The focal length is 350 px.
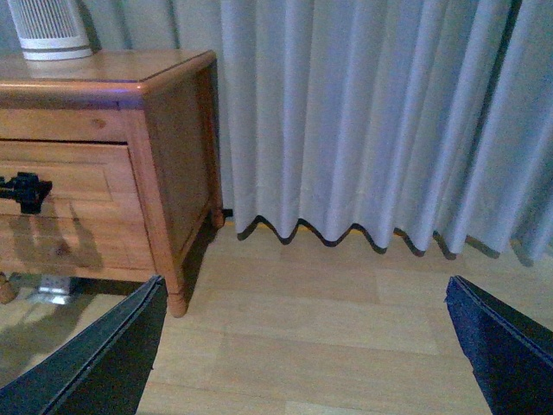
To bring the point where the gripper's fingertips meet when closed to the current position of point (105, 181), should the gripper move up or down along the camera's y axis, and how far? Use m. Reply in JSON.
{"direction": "up", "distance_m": 0.069}

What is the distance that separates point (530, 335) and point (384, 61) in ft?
2.514

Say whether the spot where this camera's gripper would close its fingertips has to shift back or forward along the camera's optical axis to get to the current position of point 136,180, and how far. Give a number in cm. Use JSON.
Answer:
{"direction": "forward", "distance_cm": 42.9}

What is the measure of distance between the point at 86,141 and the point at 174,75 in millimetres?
172

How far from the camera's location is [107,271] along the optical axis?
0.635m

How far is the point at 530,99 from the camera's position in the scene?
697 mm

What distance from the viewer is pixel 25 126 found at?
0.503m

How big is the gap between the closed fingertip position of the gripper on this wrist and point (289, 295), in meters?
0.741

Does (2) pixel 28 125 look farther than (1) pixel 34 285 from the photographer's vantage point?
No

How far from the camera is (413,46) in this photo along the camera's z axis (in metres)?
0.676

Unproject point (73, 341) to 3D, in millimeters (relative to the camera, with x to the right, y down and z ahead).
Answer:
(-43, 28, 72)

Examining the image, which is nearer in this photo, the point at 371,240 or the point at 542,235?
the point at 542,235

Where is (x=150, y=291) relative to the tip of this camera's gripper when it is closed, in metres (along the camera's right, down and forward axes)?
(-0.041, -0.001, -0.010)

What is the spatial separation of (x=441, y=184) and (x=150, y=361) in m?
0.826

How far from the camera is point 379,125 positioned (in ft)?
2.653

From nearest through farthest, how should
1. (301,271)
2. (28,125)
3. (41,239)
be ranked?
(28,125) → (41,239) → (301,271)

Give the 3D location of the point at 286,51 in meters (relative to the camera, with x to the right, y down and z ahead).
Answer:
(0.021, -0.344, 0.737)

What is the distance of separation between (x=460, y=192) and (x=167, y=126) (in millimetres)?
701

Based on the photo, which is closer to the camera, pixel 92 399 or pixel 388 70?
pixel 92 399

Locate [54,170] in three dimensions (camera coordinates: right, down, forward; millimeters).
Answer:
(-352, -65, 540)

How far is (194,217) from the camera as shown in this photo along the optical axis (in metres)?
0.762

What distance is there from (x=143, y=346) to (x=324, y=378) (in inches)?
24.75

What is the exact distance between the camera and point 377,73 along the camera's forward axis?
0.751m

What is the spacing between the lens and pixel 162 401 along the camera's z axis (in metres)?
0.600

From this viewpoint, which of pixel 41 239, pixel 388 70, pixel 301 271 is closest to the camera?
pixel 41 239

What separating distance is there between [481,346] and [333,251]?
0.883 meters

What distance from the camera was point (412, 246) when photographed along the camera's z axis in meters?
0.972
